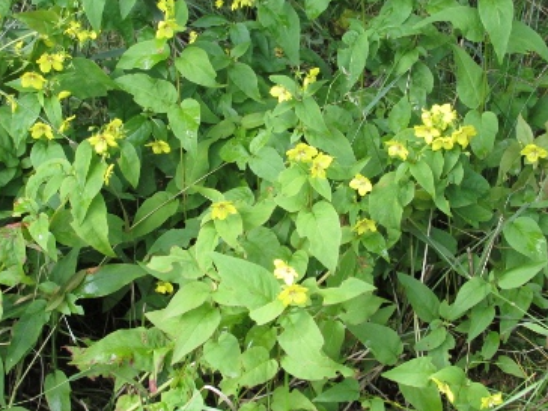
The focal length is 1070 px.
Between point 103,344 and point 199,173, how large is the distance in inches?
19.4

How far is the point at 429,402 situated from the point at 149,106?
36.5 inches

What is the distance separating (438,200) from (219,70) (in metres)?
0.67

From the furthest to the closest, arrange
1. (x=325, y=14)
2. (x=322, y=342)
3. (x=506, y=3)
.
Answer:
(x=325, y=14) → (x=506, y=3) → (x=322, y=342)

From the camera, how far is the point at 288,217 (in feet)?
7.87

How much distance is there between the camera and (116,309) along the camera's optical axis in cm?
281

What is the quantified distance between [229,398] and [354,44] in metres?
0.90

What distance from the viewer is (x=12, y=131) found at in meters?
2.45

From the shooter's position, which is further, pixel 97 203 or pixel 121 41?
pixel 121 41

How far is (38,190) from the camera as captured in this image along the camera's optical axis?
8.20ft

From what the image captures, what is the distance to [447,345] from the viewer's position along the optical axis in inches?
97.8

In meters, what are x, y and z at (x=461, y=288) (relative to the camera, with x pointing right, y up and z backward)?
(0.43, -0.19, -2.47)

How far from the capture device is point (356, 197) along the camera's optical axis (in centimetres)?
239

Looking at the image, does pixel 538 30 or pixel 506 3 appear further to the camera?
pixel 538 30

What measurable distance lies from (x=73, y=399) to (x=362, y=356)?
2.38 feet

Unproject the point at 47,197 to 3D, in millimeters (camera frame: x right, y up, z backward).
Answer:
(-491, 16, -2324)

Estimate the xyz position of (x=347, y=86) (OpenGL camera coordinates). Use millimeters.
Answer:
(184, 300, -2697)

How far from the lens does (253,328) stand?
2.20 metres

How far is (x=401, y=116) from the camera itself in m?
2.52

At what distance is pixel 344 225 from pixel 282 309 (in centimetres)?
46

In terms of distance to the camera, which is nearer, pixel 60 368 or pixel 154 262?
pixel 154 262

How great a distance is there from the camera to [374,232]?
2.38 m

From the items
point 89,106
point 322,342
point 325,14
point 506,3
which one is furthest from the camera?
point 325,14
